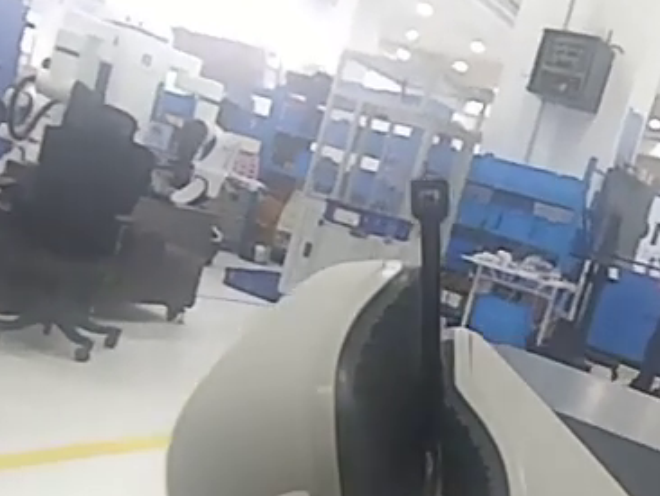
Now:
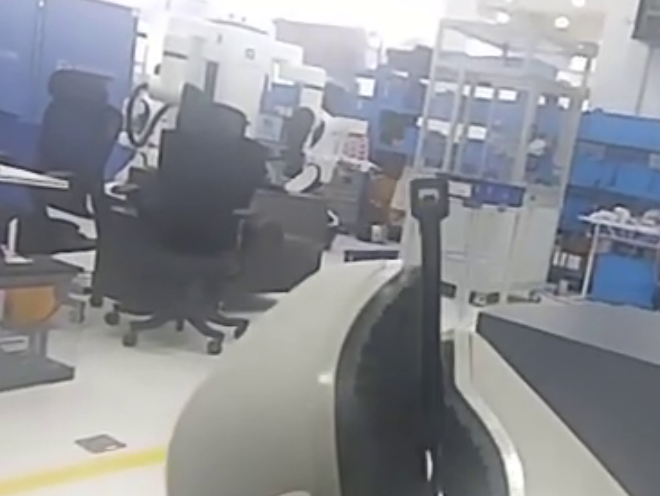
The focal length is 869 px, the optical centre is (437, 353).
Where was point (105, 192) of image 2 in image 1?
out of view
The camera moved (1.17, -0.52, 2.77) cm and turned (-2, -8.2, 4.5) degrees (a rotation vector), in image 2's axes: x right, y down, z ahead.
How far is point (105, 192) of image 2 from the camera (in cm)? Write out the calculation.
In image 1: out of view, so can't triangulate
Depth by eye ≈ 390.7 cm
